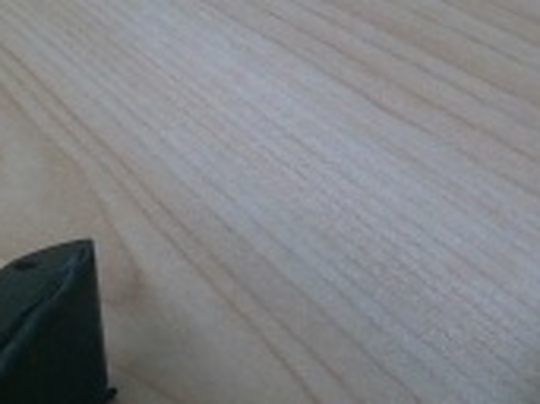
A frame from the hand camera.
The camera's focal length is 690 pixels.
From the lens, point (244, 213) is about 0.127 metres away.
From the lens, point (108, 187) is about 0.131 metres away.
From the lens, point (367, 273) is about 0.121 metres away.
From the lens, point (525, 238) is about 0.123 metres away.
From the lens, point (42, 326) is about 0.074 metres away.
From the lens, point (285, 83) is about 0.141 metres away.
